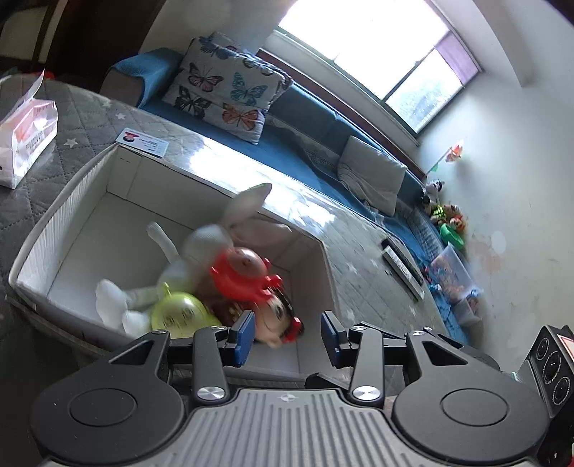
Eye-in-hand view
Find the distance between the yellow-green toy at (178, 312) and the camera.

18.4 cm

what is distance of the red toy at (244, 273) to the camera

22.4 cm

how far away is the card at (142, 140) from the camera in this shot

35.3 cm

